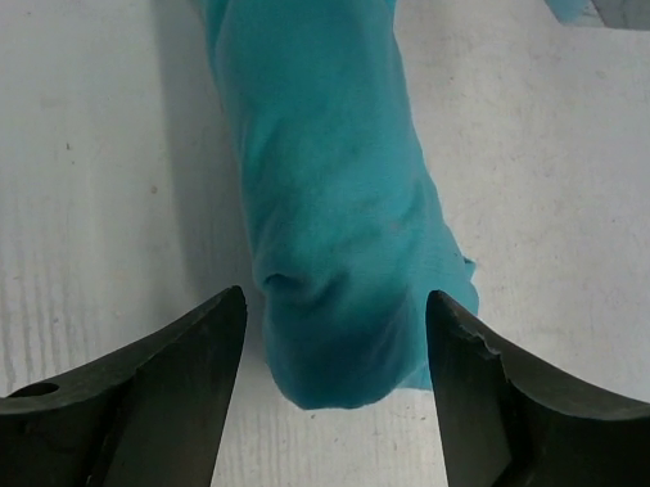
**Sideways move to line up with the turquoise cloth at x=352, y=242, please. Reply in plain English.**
0.5 centimeters right, more or less.

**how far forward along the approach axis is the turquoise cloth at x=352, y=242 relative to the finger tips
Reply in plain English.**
1.8 centimeters in the pointing direction.

